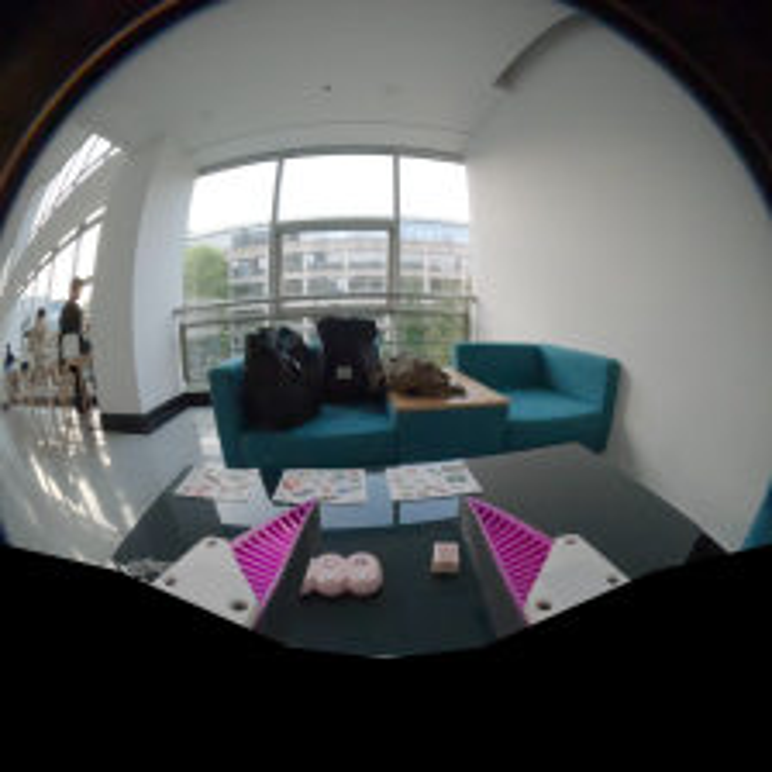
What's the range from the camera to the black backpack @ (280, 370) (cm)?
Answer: 105.6
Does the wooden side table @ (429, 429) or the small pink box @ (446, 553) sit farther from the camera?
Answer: wooden side table
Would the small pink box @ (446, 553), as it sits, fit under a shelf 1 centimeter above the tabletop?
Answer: nope
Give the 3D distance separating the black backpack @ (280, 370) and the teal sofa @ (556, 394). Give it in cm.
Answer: 144.8
